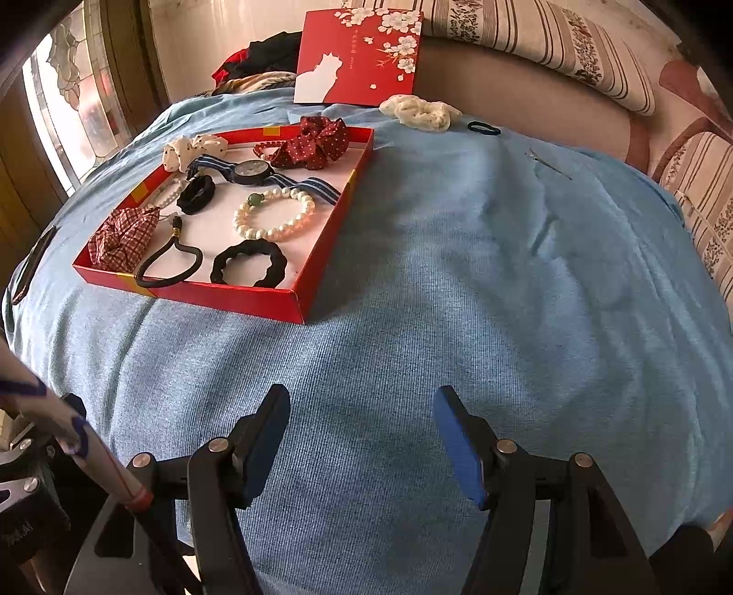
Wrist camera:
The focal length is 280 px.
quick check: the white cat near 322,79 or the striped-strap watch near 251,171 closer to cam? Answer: The striped-strap watch is nearer the lens.
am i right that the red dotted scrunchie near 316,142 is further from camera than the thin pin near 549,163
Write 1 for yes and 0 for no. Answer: 0
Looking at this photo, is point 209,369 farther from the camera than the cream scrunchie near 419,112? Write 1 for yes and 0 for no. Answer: 0
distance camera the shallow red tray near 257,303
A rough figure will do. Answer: About 15 cm.
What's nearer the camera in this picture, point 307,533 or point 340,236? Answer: Point 307,533 is closer to the camera.
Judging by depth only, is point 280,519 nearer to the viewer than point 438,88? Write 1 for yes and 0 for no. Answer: 1
